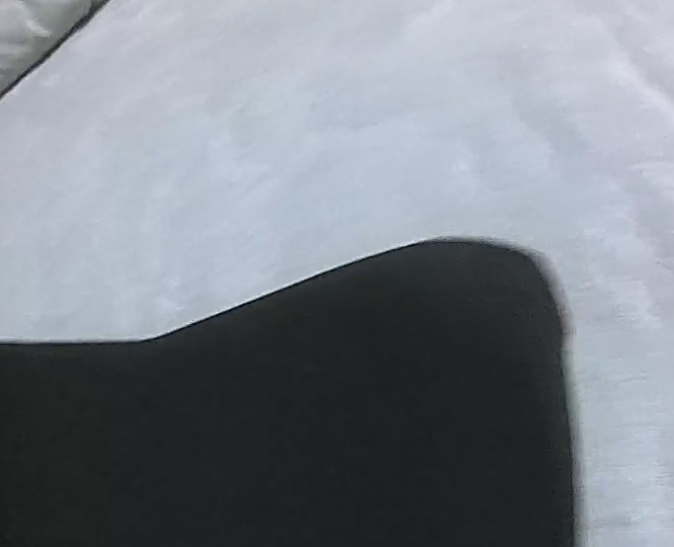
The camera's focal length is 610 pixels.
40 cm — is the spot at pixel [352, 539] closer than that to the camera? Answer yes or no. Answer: yes
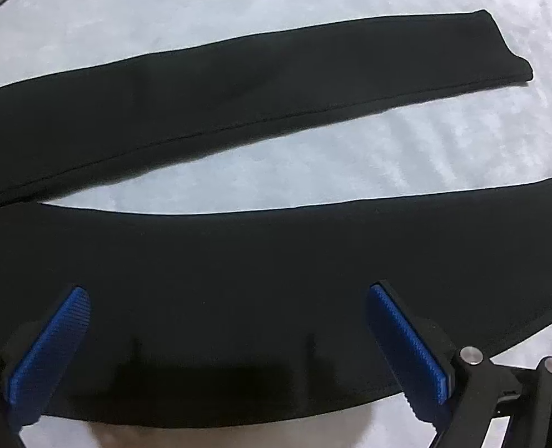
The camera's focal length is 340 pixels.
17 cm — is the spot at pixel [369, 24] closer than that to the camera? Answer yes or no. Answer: no
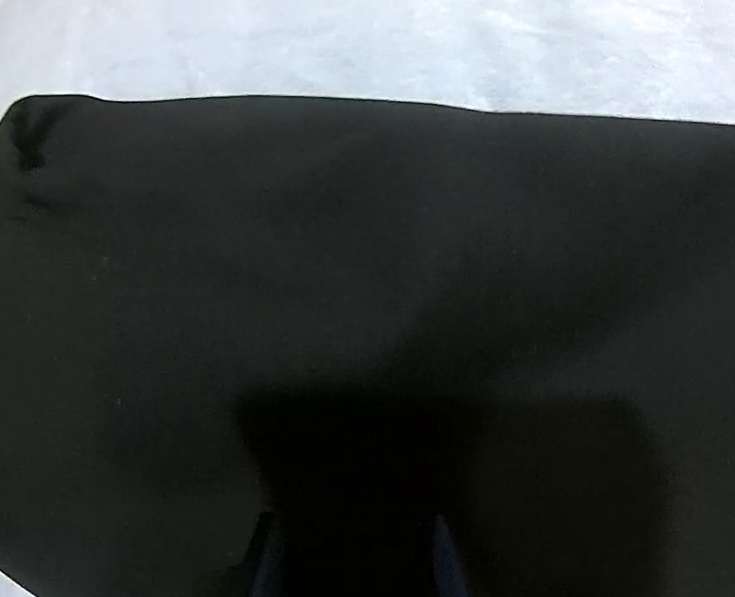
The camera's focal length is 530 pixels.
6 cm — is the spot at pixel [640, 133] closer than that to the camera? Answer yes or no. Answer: no
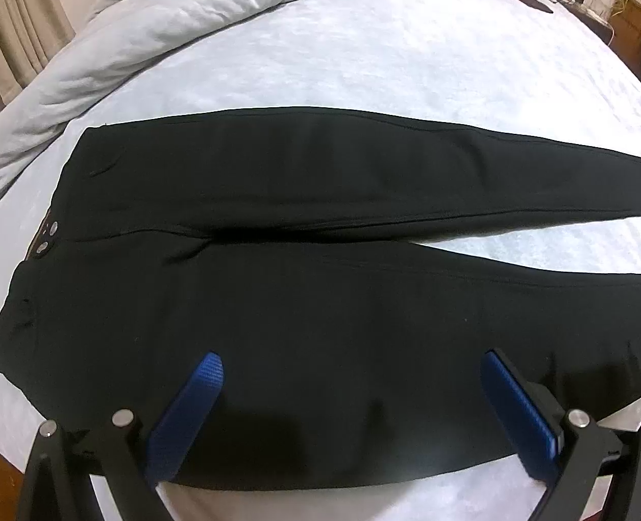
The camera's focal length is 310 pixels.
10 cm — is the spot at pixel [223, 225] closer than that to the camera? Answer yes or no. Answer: no
